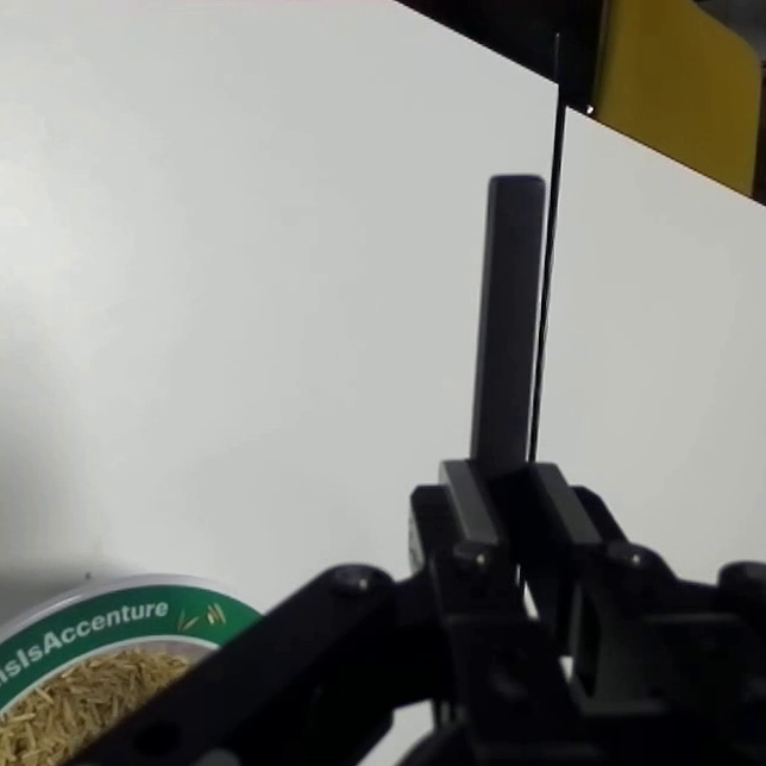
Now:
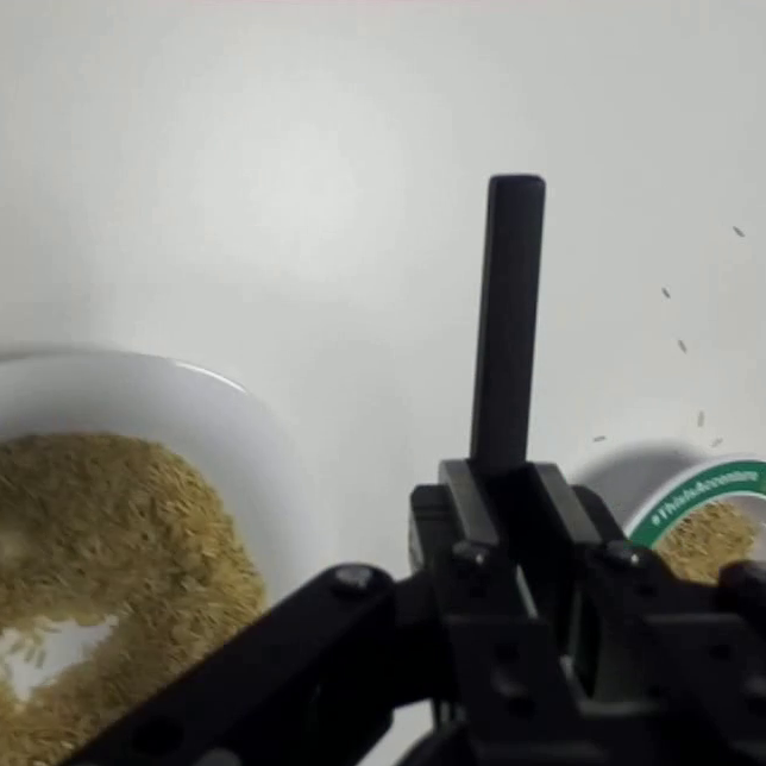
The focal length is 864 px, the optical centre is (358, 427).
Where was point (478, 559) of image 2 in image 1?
on the gripper
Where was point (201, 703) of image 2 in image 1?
on the gripper
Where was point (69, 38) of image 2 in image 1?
out of view
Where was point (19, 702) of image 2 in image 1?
out of view
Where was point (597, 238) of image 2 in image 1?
out of view
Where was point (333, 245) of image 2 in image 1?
out of view
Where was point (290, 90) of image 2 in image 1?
out of view
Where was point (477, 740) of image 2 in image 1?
on the gripper
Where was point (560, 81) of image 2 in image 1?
out of view
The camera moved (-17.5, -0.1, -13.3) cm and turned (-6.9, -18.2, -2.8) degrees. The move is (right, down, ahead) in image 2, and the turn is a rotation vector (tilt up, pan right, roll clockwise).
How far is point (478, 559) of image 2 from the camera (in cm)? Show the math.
In image 1: it moves with the camera, so can't triangulate
Depth by eye ≈ 12.8 cm
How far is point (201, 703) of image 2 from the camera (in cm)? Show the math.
In image 1: it moves with the camera, so can't triangulate
Depth by eye ≈ 9.5 cm
